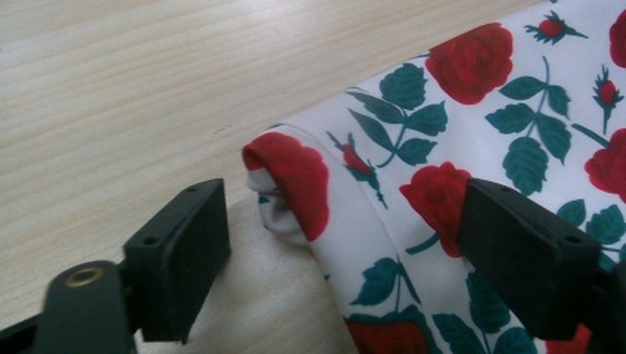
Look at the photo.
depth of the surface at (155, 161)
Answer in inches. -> 4.5 inches
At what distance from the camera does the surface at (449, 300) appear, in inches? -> 3.5 inches
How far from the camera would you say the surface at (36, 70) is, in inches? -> 5.1 inches
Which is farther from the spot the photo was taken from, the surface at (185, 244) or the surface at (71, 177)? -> the surface at (71, 177)
